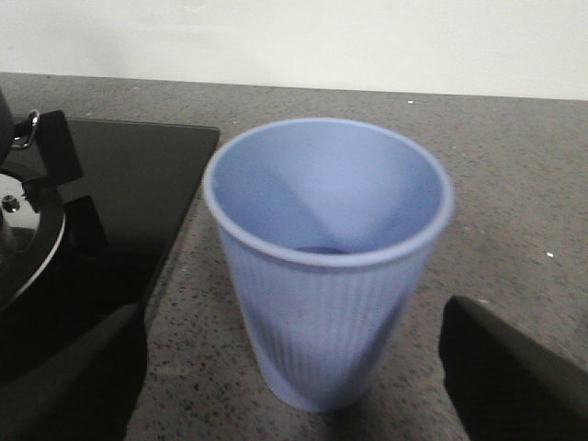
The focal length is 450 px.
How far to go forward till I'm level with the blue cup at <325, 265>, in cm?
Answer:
Around 1.4cm to go.
